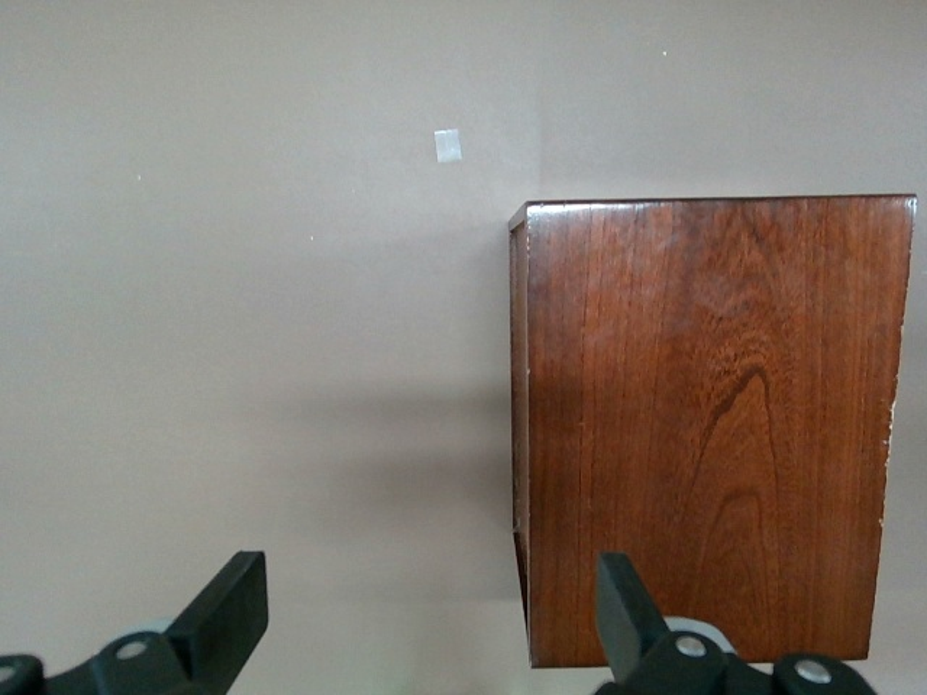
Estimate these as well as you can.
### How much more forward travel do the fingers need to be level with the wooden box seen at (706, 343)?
8.7 in.

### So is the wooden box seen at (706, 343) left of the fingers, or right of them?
Right, as far as I can tell.

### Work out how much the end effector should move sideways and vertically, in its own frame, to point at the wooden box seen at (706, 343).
It's 6.7 in right and 2.0 in up in the gripper's frame.

